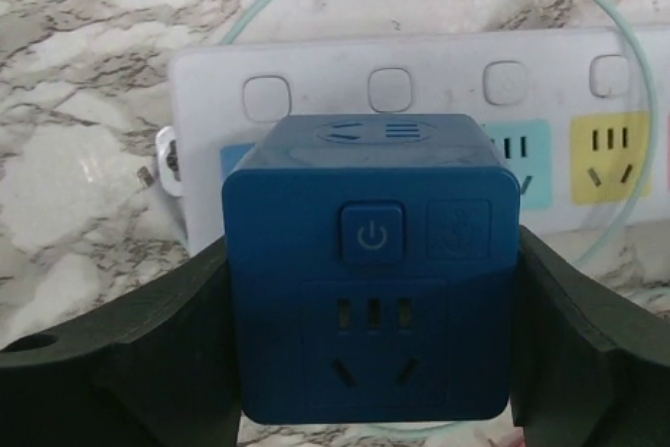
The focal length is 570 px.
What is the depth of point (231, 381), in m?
0.117
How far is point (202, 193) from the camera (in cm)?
19.1
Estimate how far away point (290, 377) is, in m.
0.117
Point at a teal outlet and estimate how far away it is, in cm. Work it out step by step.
Pixel: (525, 143)
Opposite edges: (516, 121), (522, 209)
Apparent size = √((522 - 516)² + (209 - 121)²) = 88 px
Physical size ≈ 3.3 cm
Distance = focal length · physical size / apparent size = 570 · 3.3 / 88 = 21.4 cm
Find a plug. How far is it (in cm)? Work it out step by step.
Pixel: (373, 224)
Opposite edges: (231, 269), (513, 269)
Apparent size = 513 - 231 = 282 px
Physical size ≈ 5.7 cm
Distance = focal length · physical size / apparent size = 570 · 5.7 / 282 = 11.5 cm
